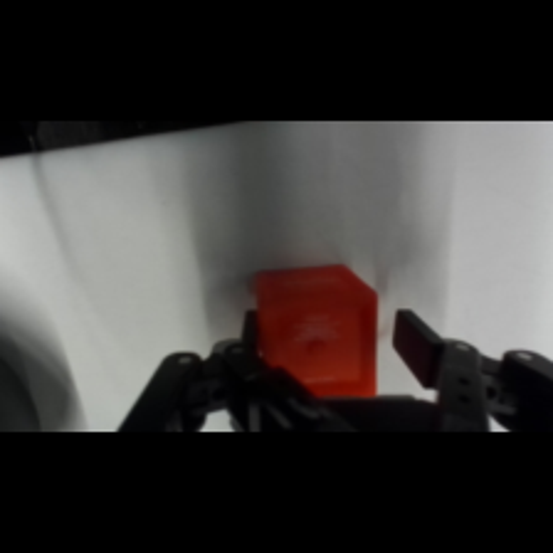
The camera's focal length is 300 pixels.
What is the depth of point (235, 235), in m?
0.171
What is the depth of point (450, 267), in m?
0.180
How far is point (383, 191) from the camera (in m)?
0.168
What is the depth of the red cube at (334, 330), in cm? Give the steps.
Real size ≈ 5.1 cm
Edge pixels: (260, 330), (376, 330)
Size in pixels = 376 − 260 = 116 px
Distance = focal length × real size ÷ size in pixels = 300 × 5.1 ÷ 116 = 13.2 cm
